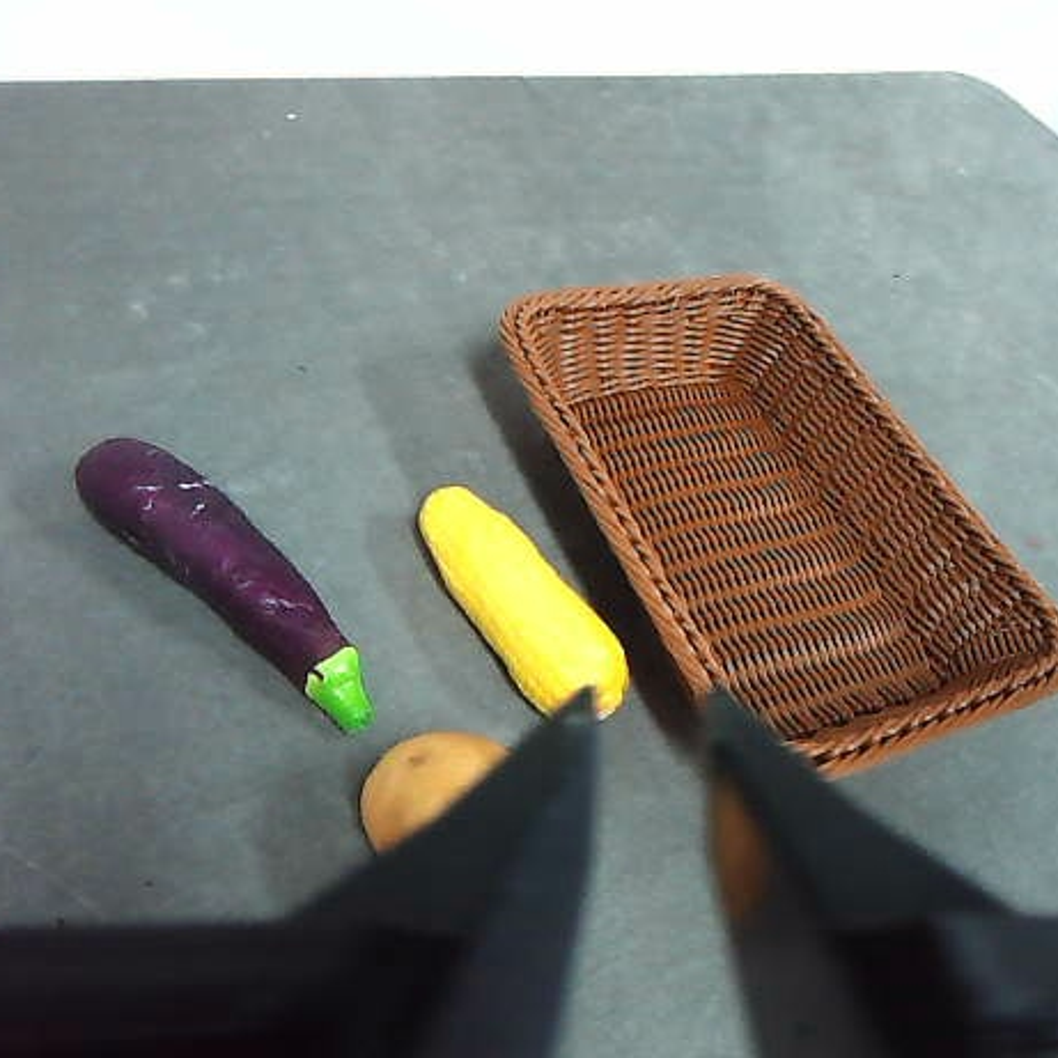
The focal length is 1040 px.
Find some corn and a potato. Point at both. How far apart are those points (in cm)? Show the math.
Corn: at (522, 602), depth ~ 44.6 cm
Potato: at (430, 786), depth ~ 36.4 cm
Offset across the image ~ 6.1 cm
Depth offset = 44.6 - 36.4 = 8.2 cm
Straight-line distance = sqrt(offset across the image**2 + depth offset**2) = sqrt(6.1**2 + 8.2**2) = 10.2 cm
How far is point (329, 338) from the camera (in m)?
0.578
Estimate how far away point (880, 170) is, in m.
0.898
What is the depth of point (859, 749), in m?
0.413
